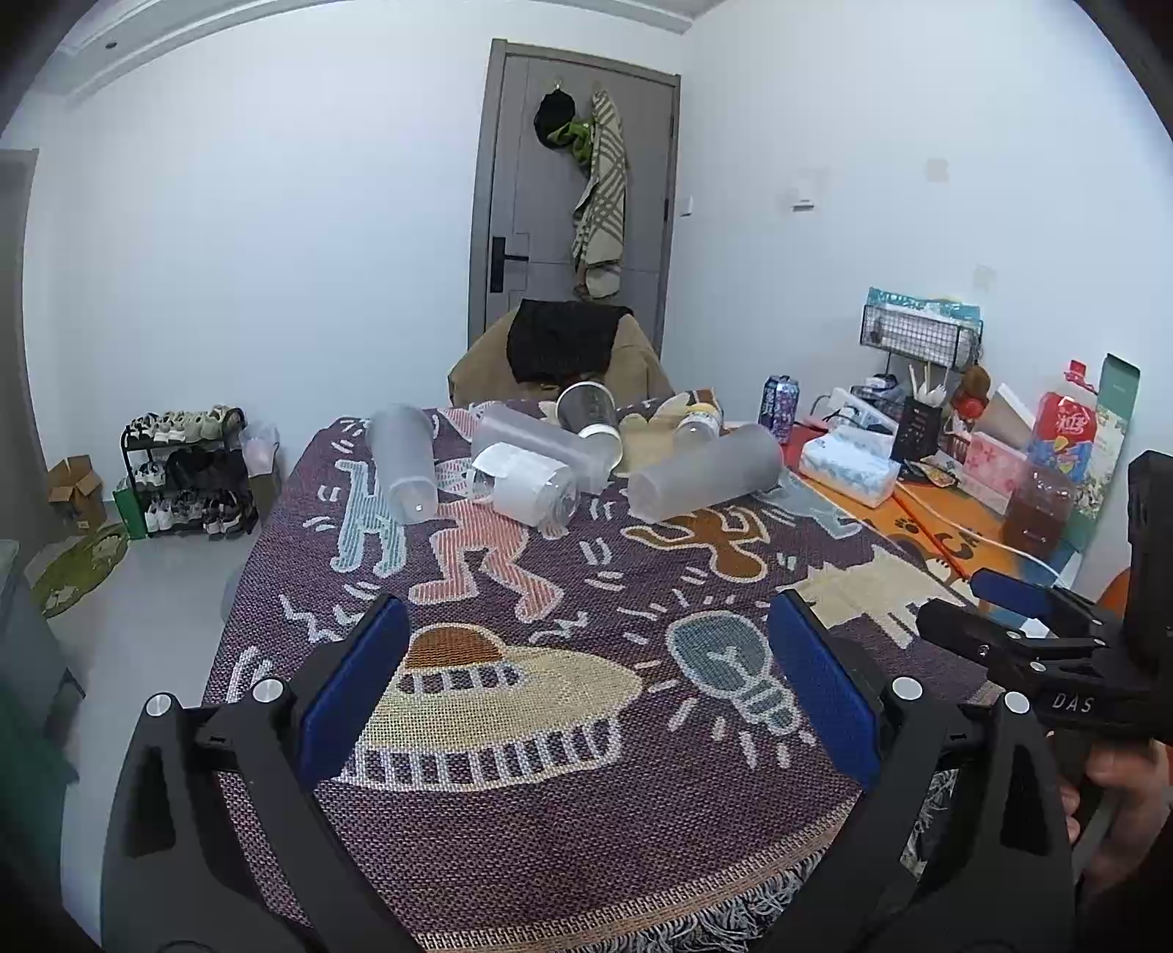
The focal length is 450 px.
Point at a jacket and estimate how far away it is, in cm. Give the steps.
Pixel: (565, 352)
Opposite edges: (507, 338), (613, 347)
Size in pixels = sqrt((613 - 507)^2 + (347 - 338)^2) = 106 px
Physical size ≈ 29.0 cm
Depth = focal length * physical size / size in pixels = 450 * 29.0 / 106 = 123.1 cm
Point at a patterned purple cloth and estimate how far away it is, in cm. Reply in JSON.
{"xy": [587, 734], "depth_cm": 23.9}
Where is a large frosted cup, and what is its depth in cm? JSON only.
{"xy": [704, 473], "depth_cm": 48.6}
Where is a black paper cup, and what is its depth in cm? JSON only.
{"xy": [591, 415], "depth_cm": 59.1}
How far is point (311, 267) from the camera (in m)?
1.434
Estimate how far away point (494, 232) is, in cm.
164.3
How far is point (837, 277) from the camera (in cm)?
107.6
